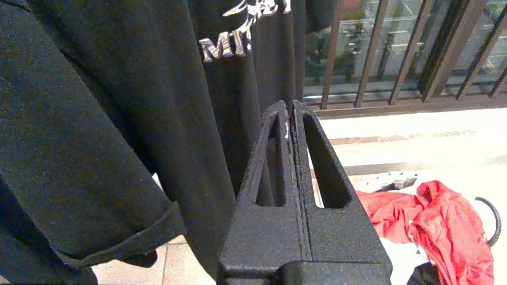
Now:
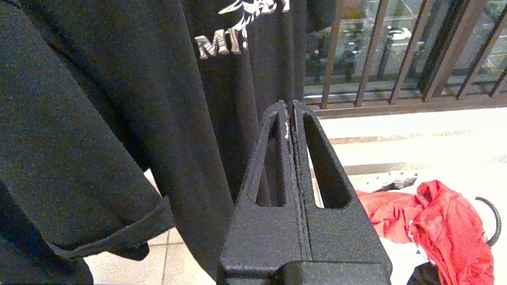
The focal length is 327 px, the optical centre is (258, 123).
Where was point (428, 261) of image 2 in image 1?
[428, 261]
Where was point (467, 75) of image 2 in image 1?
[467, 75]
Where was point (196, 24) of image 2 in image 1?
[201, 27]
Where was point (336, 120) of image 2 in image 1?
[336, 121]
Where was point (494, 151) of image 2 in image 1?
[494, 152]
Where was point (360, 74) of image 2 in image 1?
[359, 75]
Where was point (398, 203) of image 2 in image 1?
[398, 203]
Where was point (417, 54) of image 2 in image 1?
[417, 54]
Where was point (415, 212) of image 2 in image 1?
[414, 213]
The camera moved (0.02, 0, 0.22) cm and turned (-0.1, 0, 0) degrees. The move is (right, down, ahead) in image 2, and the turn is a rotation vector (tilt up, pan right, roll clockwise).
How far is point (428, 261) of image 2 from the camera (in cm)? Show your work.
In image 1: (428, 261)
Lens distortion: small
Corrected for the turn = (428, 261) rotated by (0.1, 0, 0) degrees = (428, 260)
Shift in y = 260 - 261 = -1 px, too small to triangulate
Estimated depth ≈ 78.9 cm
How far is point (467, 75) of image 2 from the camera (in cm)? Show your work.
In image 1: (467, 75)
Lens distortion: small
Corrected for the turn = (467, 75) rotated by (0.1, 0, 0) degrees = (467, 74)
Shift in y = 74 - 75 = -1 px, too small to triangulate
Estimated depth ≈ 112.1 cm
